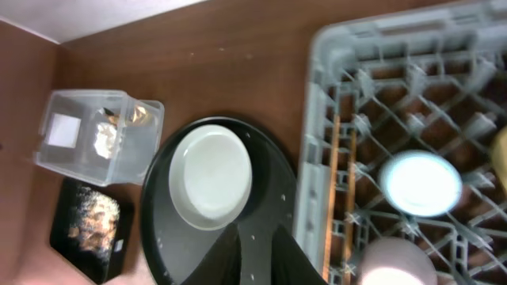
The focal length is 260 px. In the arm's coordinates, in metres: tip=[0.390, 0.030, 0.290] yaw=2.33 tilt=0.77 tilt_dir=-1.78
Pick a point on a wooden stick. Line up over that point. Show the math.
Wooden stick: at (335, 143)
Going straight down, the gripper lands at: (356, 203)
Error right in the image ≈ -0.021 m
Error up in the image ≈ 0.081 m
Image right, in the arm's axes = (cos(yaw), sin(yaw)) = (cos(2.33), sin(2.33)) = (-0.688, 0.725)
Image up, in the arm's axes = (-sin(yaw), cos(yaw)) = (-0.725, -0.688)
Move = error right · image right + error up · image up = -0.021 · (-0.688, 0.725) + 0.081 · (-0.725, -0.688) = (-0.044, -0.071) m
Goal = tip + move = (0.390, 0.030) + (-0.044, -0.071) = (0.346, -0.041) m
Length of the move = √((-0.044)² + (-0.071)²) = 0.084 m
Already lined up (within 0.02 m)? 0.084 ≥ 0.02, so no
